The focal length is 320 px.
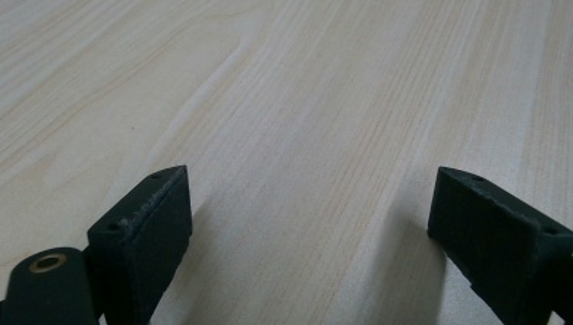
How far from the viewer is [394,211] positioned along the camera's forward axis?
108mm

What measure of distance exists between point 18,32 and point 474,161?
0.677 feet

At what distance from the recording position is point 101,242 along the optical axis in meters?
0.06

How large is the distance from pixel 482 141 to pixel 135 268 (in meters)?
0.12

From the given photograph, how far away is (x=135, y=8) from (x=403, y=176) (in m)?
0.15

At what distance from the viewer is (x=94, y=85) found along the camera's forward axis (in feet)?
0.43

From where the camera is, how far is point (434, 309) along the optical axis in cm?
9.3

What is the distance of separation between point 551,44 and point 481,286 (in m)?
0.14

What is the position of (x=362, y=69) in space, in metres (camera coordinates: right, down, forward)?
(0.033, -0.040, 0.139)

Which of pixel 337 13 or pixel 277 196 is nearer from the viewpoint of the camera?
pixel 277 196

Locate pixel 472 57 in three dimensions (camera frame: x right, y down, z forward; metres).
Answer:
(0.084, -0.047, 0.144)

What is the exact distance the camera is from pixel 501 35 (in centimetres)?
15.1

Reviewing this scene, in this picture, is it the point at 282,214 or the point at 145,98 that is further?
the point at 145,98

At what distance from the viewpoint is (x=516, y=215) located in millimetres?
64

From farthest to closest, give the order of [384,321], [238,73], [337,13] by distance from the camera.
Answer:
1. [337,13]
2. [238,73]
3. [384,321]

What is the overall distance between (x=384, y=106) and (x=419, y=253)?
5.9 cm

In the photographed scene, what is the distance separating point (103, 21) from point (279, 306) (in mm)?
152

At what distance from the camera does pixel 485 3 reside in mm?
163

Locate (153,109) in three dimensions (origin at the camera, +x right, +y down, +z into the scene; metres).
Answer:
(-0.053, -0.021, 0.127)

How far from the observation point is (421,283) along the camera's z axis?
0.317ft

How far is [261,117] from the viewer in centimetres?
12.5

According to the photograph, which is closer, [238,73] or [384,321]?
[384,321]

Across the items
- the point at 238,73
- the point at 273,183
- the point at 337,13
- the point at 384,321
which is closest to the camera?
the point at 384,321
